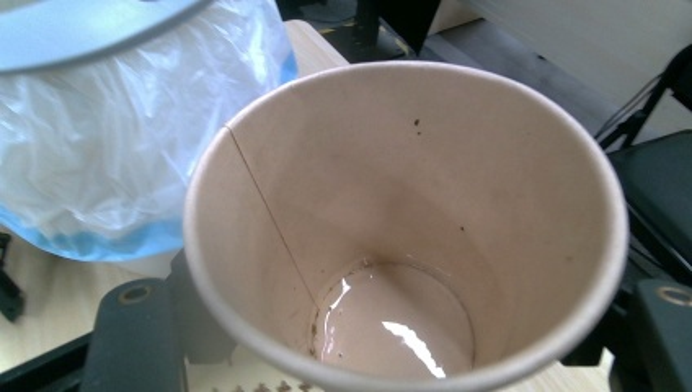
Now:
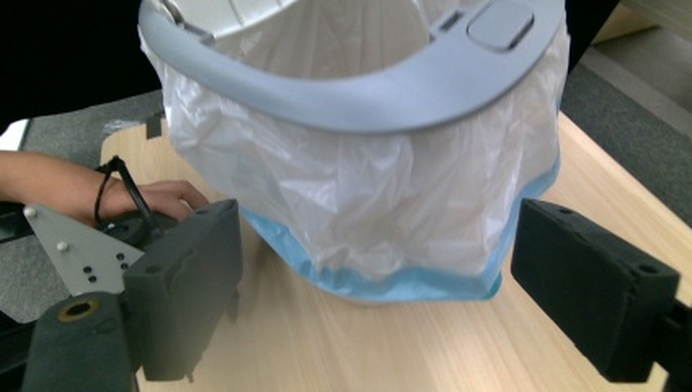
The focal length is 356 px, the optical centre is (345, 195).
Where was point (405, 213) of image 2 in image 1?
[104, 163]
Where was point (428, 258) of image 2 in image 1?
[160, 209]
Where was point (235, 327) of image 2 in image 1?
[21, 329]
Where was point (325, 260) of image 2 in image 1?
[50, 225]
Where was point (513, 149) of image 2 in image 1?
[206, 96]
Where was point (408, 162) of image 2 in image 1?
[53, 104]
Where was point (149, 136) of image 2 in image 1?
out of view
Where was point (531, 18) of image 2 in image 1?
out of view
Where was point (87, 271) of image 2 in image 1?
out of view
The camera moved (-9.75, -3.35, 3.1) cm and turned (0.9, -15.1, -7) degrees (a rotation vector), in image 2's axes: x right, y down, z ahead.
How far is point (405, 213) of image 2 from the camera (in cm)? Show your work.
Same point in image 1: (104, 163)
Lens distortion: small
Without the rotation = (104, 163) rotated by (-0.9, 15.1, 7) degrees = (227, 152)
Parallax in x = 227 - 405 = -178 px
Pixels from centre = 227 - 345 = -118 px
Depth = (focal length * move right - pixels from centre * move ahead) / parallax = (356 * (-9.75) - (-118) * 3.1) / (-178) = (-3471 - (-365.8)) / (-178) = -3105.2 / (-178) = 17.4 cm
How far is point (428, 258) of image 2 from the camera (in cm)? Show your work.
Same point in image 1: (160, 209)
Lens distortion: small
Without the rotation = (160, 209) rotated by (-0.9, 15.1, 7) degrees = (266, 198)
Parallax in x = 266 - 428 = -162 px
Pixels from centre = 266 - 345 = -79 px
Depth = (focal length * move right - pixels from centre * move ahead) / parallax = (356 * (-9.75) - (-79) * 3.1) / (-162) = (-3471 - (-244.9)) / (-162) = -3226.1 / (-162) = 19.9 cm
